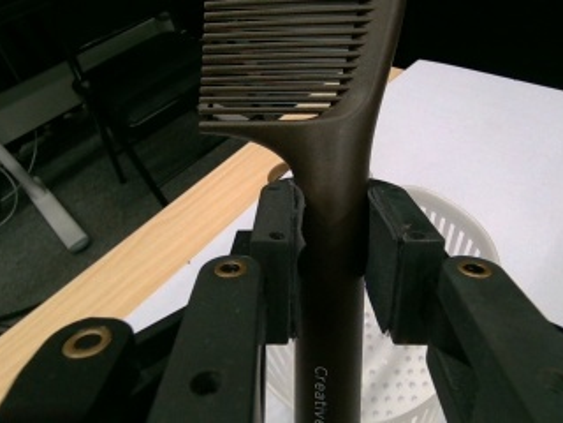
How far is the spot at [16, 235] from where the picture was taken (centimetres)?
Approximately 144.3 cm.
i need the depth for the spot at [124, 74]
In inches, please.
It's 45.0 in away.
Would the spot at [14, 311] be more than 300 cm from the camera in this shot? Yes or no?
No.
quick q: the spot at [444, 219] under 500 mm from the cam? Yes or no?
Yes.
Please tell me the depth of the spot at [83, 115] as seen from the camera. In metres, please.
The spot at [83, 115] sits about 1.947 m away.
